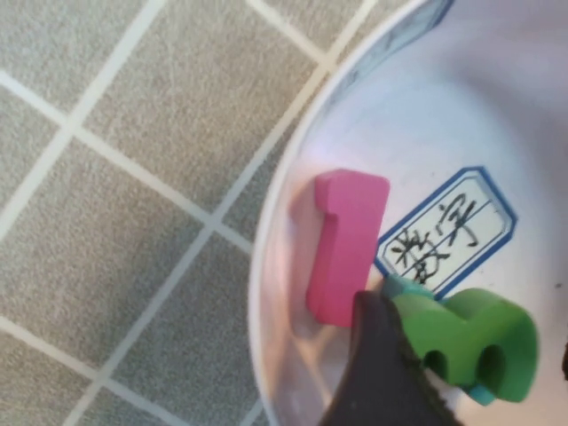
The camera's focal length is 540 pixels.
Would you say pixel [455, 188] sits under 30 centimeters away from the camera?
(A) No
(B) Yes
(B) Yes
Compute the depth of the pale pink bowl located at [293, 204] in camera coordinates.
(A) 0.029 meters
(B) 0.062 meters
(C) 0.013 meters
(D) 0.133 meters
(D) 0.133 meters
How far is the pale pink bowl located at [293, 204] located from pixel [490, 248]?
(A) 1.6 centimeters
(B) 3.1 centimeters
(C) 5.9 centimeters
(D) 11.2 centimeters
(C) 5.9 centimeters
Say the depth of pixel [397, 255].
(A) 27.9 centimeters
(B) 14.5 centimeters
(B) 14.5 centimeters
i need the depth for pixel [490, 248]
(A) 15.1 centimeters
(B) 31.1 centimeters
(A) 15.1 centimeters
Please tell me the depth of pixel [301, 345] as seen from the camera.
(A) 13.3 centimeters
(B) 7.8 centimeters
(A) 13.3 centimeters
